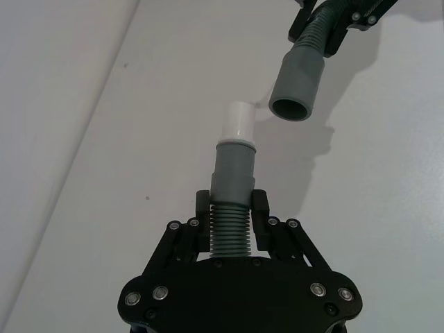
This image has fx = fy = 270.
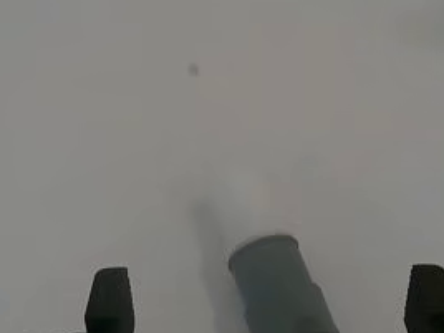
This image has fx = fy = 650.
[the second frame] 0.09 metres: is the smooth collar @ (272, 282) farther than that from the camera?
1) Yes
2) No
1) Yes
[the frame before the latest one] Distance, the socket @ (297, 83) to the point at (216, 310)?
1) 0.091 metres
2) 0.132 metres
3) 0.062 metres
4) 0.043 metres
2) 0.132 metres
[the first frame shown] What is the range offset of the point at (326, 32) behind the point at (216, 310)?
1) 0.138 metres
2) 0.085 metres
2) 0.085 metres
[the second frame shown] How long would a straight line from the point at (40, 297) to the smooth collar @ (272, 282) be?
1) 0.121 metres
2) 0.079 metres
2) 0.079 metres
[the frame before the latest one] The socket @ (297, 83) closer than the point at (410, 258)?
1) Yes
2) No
1) Yes
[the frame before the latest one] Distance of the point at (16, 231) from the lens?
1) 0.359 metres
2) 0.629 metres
1) 0.359 metres
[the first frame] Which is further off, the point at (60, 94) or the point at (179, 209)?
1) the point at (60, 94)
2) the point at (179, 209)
1) the point at (60, 94)
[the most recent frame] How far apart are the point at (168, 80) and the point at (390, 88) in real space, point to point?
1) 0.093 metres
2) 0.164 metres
1) 0.093 metres
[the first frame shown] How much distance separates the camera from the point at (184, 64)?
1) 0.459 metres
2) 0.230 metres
1) 0.459 metres
